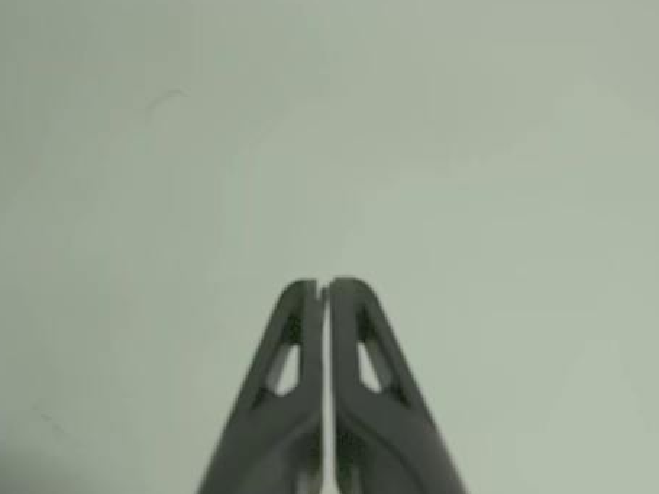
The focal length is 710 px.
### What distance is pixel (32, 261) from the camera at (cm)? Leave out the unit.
66.4

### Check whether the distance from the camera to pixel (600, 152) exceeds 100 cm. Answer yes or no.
No.

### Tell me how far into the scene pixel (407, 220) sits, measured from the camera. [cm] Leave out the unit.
64.6

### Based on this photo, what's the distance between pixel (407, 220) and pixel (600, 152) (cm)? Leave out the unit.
17.6

